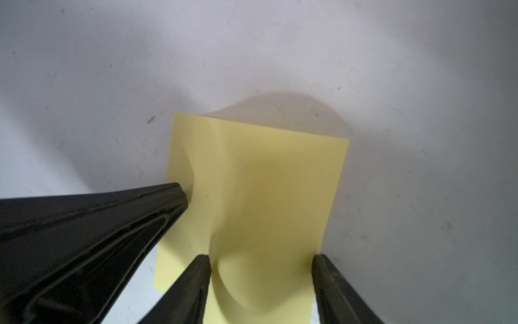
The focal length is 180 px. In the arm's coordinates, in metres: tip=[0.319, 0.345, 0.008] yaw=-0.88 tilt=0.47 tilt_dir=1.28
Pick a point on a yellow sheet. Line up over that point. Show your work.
Yellow sheet: at (258, 177)
Going straight down, the gripper lands at: (261, 264)
Offset right in the picture ≈ -0.001 m
Offset up in the picture ≈ 0.043 m
Picture right, in the arm's axes = (cos(yaw), sin(yaw)) = (cos(-0.88), sin(-0.88)) = (0.637, -0.771)
Picture up, in the arm's axes = (-sin(yaw), cos(yaw)) = (0.771, 0.637)
Move = offset right · picture right + offset up · picture up = -0.001 · (0.637, -0.771) + 0.043 · (0.771, 0.637) = (0.033, 0.028) m
Target = tip + move = (0.319, 0.345) + (0.033, 0.028) = (0.352, 0.373) m
Distance to move = √(0.033² + 0.028²) = 0.043 m
Lined up already (within 0.02 m)? 0.043 ≥ 0.02, so no
